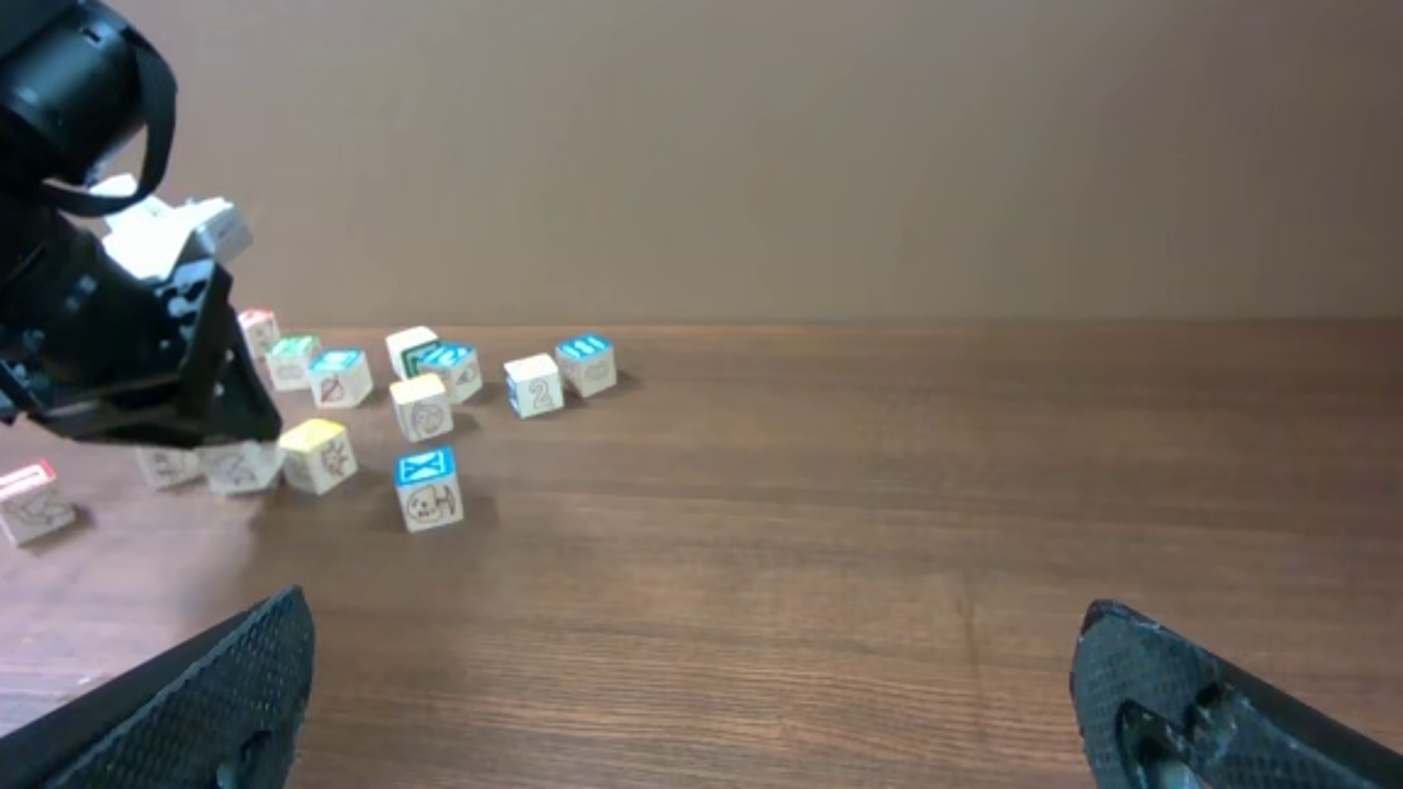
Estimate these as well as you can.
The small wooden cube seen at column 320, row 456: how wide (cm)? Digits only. 3.9
